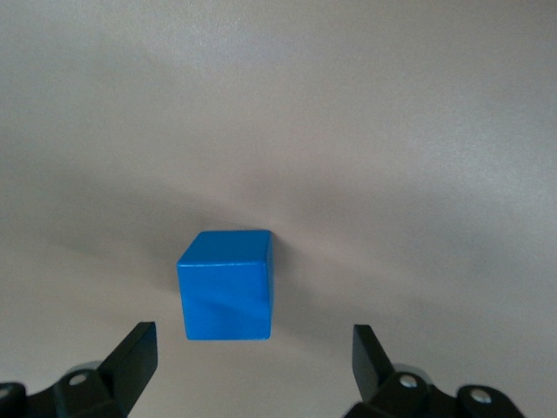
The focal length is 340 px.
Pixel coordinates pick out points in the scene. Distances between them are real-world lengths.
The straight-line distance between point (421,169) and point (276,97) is 10 centimeters.
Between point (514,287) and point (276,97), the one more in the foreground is point (276,97).
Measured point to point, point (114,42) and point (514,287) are 30 centimeters apart.
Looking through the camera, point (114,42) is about 19 centimeters away.
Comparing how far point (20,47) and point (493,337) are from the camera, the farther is point (493,337).
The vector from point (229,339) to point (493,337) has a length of 19 centimeters.
